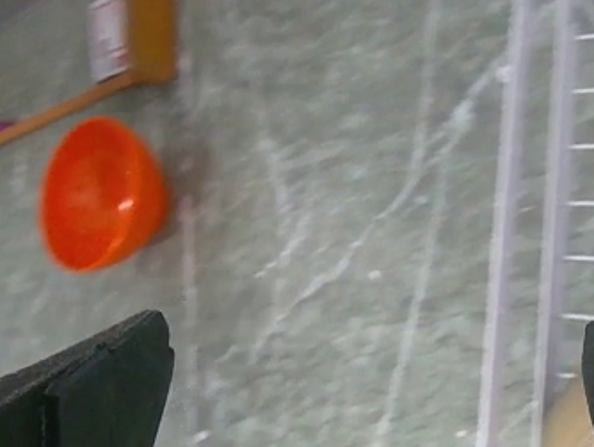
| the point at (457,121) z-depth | 40 cm |
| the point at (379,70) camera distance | 45 cm |
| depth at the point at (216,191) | 53 cm |
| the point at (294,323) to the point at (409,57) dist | 18 cm |
